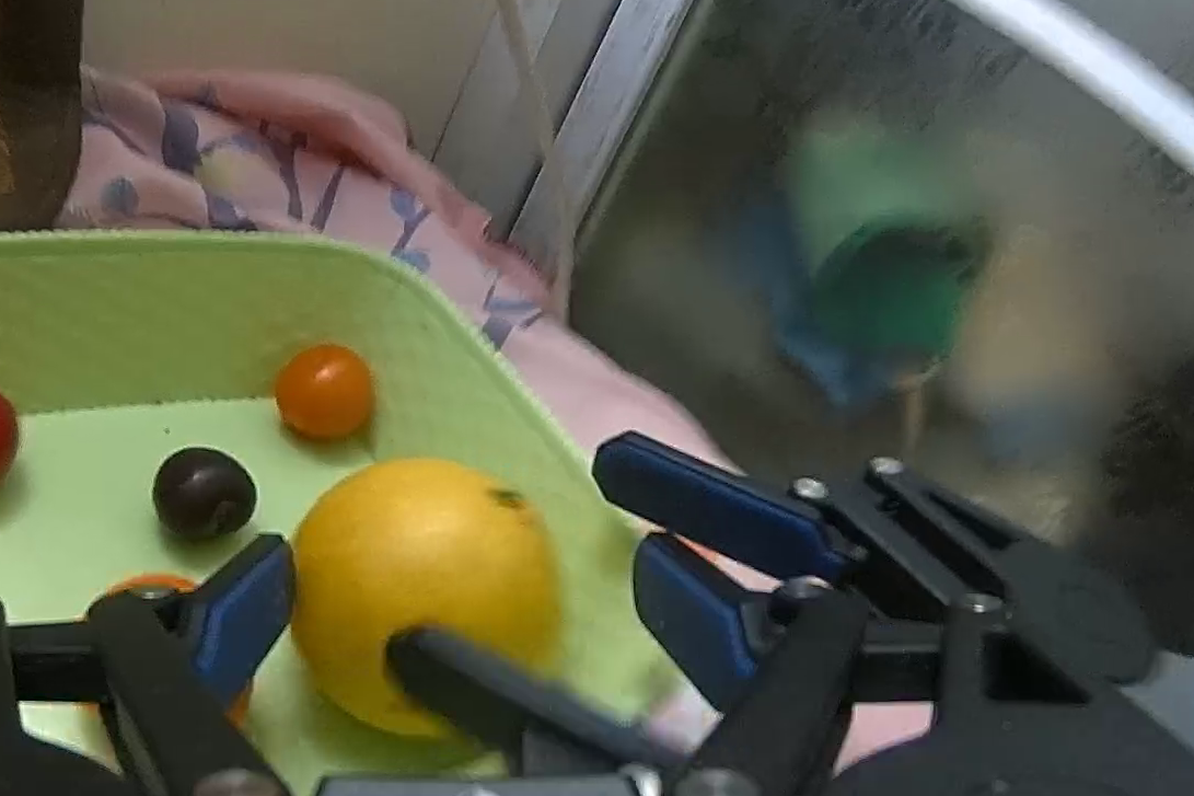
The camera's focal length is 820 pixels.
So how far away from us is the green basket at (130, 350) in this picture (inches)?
9.1 inches
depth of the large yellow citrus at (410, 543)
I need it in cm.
14.1 centimetres
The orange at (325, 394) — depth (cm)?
24.6 centimetres
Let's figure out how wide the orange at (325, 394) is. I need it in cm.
3.1 centimetres
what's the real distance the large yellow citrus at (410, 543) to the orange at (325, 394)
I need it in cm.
11.2 centimetres
